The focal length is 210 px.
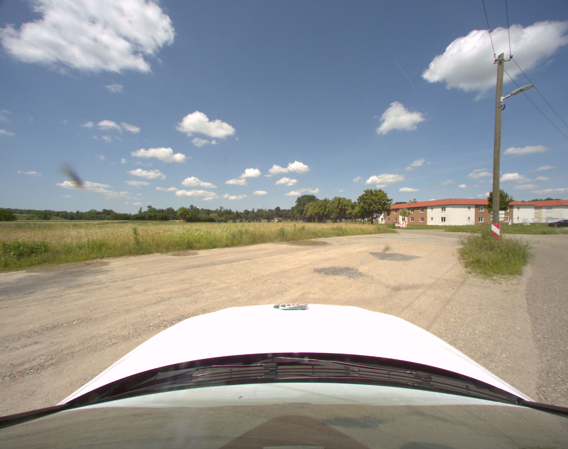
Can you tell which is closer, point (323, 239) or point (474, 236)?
point (474, 236)

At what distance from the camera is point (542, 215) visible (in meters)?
64.0

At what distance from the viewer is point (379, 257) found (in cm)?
892

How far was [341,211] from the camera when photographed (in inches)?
3147

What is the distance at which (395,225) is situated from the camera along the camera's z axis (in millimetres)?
43429

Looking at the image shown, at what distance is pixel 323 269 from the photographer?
22.3ft

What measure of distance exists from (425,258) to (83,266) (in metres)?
13.3

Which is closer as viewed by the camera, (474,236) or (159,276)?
(159,276)

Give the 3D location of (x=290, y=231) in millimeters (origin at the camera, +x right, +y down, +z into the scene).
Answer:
(192, 712, 18739)

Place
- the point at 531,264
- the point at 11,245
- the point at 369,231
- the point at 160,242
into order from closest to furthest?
1. the point at 531,264
2. the point at 11,245
3. the point at 160,242
4. the point at 369,231

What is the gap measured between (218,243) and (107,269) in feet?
21.0

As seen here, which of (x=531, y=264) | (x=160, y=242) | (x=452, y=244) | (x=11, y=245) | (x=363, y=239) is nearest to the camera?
(x=531, y=264)

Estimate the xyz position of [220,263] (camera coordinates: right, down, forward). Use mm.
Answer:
(-2578, 1526, 8133)

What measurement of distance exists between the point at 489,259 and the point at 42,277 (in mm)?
13715

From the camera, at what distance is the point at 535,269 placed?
6302mm

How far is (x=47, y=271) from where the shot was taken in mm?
7221

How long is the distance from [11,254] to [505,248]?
716 inches

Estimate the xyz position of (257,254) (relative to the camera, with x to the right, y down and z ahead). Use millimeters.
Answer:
(-1495, 1524, 10500)

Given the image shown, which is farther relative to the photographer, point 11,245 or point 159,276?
point 11,245

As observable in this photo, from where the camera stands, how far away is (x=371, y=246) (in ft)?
42.5

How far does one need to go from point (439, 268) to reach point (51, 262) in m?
14.3

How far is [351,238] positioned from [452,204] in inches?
1952

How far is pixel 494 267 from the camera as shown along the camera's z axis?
6234 mm
